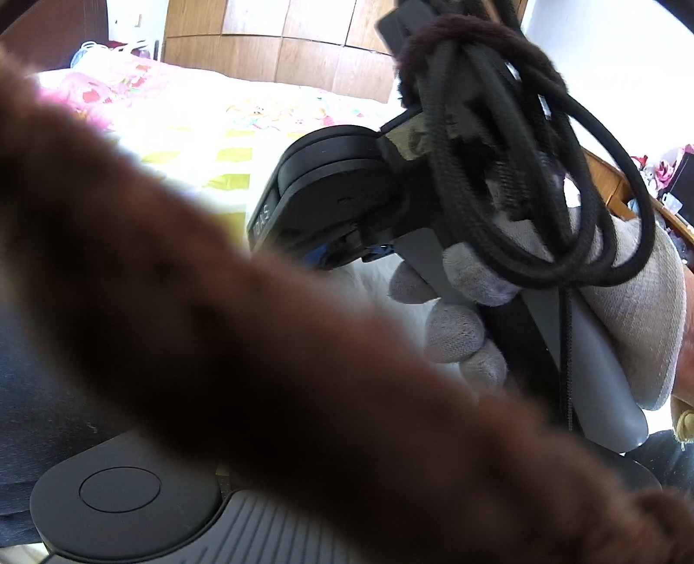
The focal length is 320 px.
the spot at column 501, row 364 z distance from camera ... 10.3cm
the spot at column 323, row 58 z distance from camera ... 173.8cm
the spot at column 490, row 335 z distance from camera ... 10.9cm
